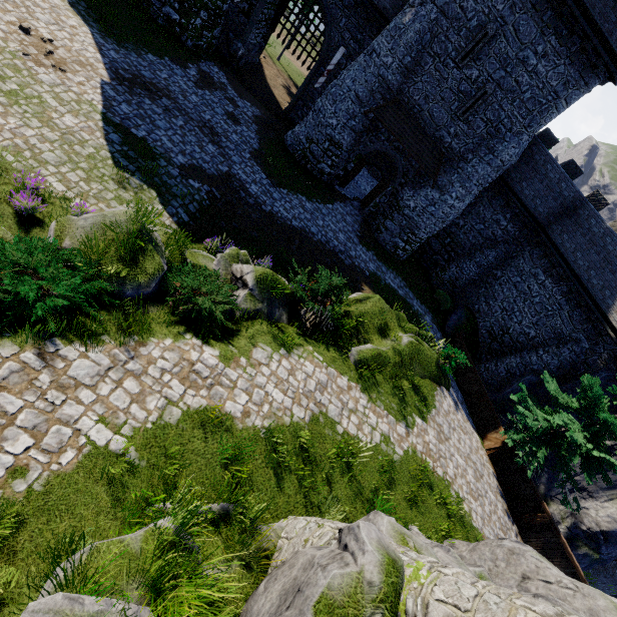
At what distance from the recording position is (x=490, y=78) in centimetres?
1737

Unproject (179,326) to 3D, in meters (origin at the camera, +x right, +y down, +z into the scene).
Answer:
(-3.10, 0.42, 7.69)

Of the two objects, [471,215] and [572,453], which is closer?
[572,453]

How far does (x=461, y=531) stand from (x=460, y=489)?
5.10 ft

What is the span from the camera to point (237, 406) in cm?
738

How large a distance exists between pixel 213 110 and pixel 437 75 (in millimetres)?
12658

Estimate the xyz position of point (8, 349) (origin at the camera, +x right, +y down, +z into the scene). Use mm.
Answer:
(-4836, 654, 5133)

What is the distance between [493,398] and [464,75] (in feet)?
61.4

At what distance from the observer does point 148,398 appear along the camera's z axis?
6258mm

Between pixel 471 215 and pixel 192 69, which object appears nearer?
pixel 192 69

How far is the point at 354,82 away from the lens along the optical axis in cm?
1854

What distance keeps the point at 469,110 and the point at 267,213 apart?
13178mm

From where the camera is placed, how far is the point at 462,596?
387cm

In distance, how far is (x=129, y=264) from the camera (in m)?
7.25

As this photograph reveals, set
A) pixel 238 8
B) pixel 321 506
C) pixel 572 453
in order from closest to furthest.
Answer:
pixel 321 506, pixel 572 453, pixel 238 8

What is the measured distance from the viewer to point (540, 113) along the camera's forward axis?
17.7m

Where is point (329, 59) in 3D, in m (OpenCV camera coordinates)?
(1.36, -16.68, 21.44)

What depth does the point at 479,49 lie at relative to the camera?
16.7 m

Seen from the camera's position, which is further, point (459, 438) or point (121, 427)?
point (459, 438)

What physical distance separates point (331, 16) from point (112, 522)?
26.7m

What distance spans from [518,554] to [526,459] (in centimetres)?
703

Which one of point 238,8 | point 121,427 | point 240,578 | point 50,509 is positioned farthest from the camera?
point 238,8

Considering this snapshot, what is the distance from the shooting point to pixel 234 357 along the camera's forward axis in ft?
26.3
